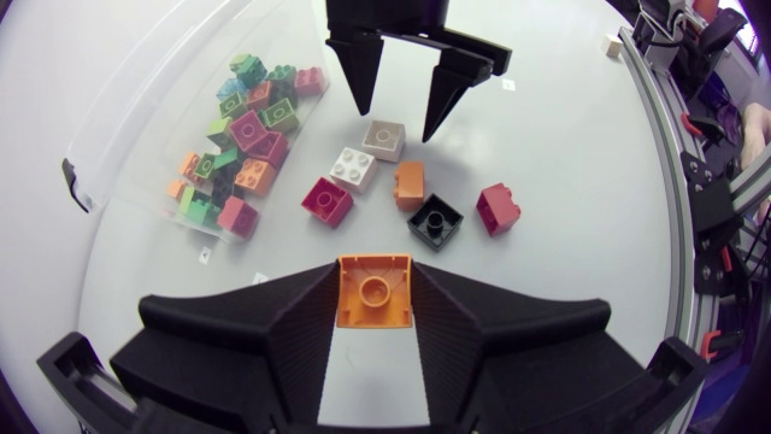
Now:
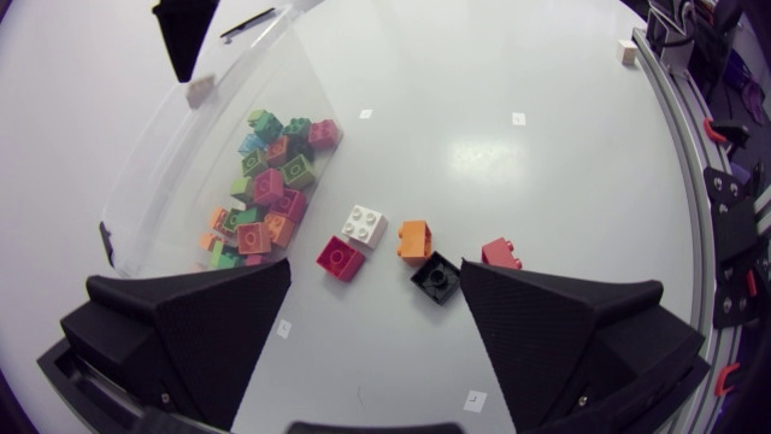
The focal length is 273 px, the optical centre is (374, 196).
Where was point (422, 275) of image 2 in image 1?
[419, 217]
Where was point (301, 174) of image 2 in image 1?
[285, 117]
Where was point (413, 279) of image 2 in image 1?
[410, 221]
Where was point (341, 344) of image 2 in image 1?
hidden
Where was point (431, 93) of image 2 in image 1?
[423, 52]
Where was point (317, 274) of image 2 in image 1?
[301, 218]
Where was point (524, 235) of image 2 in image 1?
[516, 188]
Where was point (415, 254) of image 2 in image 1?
[413, 195]
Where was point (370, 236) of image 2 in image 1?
[361, 179]
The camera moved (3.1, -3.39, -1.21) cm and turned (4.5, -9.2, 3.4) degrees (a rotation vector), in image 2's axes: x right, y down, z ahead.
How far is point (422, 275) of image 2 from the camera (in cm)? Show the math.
Same point in image 1: (419, 217)
Lens distortion: small
Without the rotation = (419, 217) rotated by (-4.5, 9.2, -3.4) degrees = (468, 236)
Disparity in x = 468 - 422 = 46 px
Pixels from centre = 468 - 374 = 94 px
Depth = (focal length × move right - pixels from centre × move ahead) / disparity = (273 × 3.1 - 94 × (-1.21)) / 46 = (846.3 - (-113.74)) / 46 = 960.04 / 46 = 20.9 cm
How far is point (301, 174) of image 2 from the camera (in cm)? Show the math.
Same point in image 1: (285, 117)
Lens distortion: small
Without the rotation = (285, 117) rotated by (-4.5, 9.2, -3.4) degrees = (329, 146)
Disparity in x = 329 - 301 = 28 px
Pixels from centre = 329 - 374 = -45 px
Depth = (focal length × move right - pixels from centre × move ahead) / disparity = (273 × 3.1 - (-45) × (-1.21)) / 28 = (846.3 - 54.45) / 28 = 791.85 / 28 = 28.3 cm
